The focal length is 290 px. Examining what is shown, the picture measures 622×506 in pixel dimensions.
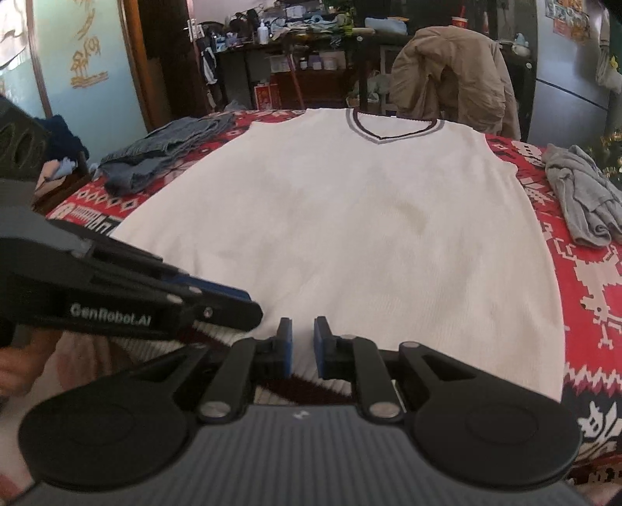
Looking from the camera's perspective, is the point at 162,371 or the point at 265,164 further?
the point at 265,164

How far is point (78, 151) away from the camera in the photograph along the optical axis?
1.02m

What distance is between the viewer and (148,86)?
56.90 inches

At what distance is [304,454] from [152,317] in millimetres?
93

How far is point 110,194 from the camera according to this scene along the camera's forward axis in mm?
372

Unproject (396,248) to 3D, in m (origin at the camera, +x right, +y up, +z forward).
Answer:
(0.075, 0.006, 0.217)

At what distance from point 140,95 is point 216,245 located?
1851mm

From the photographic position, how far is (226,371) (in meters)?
0.07

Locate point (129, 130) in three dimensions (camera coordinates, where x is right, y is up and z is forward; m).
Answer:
(-1.091, 0.795, 1.482)

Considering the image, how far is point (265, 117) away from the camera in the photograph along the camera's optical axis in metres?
0.58

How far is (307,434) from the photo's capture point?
0.160ft

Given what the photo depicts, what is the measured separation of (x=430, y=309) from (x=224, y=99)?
7.945ft

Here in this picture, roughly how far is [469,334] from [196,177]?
0.34 m

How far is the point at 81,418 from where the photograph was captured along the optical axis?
0.04 meters

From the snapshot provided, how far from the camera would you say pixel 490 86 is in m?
0.69

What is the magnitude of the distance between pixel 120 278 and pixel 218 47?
238.6cm

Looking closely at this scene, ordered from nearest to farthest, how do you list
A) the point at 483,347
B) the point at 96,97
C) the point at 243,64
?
the point at 483,347, the point at 96,97, the point at 243,64

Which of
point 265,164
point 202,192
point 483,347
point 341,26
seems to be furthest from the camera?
point 341,26

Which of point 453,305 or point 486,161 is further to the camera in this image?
point 486,161

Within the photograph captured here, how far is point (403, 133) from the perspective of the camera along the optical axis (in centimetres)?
43.7

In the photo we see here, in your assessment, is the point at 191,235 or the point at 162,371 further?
the point at 191,235

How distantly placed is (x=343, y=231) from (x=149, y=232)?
0.19 meters

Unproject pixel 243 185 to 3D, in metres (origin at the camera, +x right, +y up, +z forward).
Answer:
(-0.064, 0.079, 0.314)
